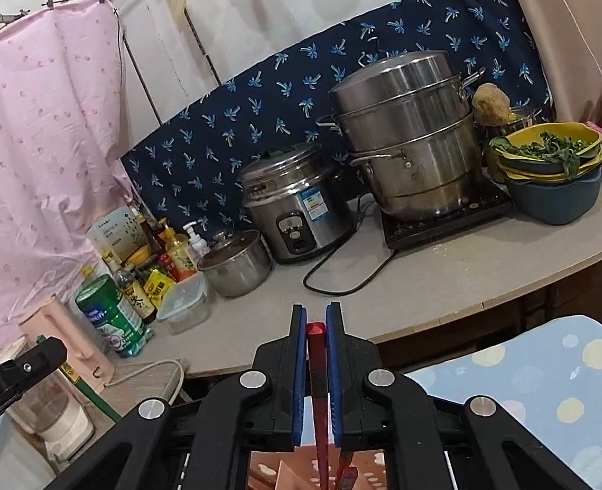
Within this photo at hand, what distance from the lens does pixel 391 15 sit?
734mm

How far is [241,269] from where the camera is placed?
0.80 m

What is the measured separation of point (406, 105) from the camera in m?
0.52

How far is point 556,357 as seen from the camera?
30.7 centimetres

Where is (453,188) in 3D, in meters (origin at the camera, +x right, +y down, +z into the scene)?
(0.298, -0.110, 0.589)

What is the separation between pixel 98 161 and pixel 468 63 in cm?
121.3

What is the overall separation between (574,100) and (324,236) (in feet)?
2.68

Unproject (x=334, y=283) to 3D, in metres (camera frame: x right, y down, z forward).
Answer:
(0.069, 0.080, 0.676)

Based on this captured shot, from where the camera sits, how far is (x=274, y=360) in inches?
3.45

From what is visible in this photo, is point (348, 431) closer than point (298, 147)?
Yes

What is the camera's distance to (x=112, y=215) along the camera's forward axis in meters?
1.03

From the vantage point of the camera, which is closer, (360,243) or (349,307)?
(349,307)

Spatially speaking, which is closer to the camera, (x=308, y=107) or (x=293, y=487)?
(x=293, y=487)

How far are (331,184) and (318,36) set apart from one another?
44.6cm

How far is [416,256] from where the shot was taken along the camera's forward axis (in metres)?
0.63

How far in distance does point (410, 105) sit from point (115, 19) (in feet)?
3.84

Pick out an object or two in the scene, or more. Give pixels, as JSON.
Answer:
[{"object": "blue spotted tablecloth", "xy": [580, 398]}, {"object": "red chopstick", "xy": [319, 408]}]

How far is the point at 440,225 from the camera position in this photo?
609mm
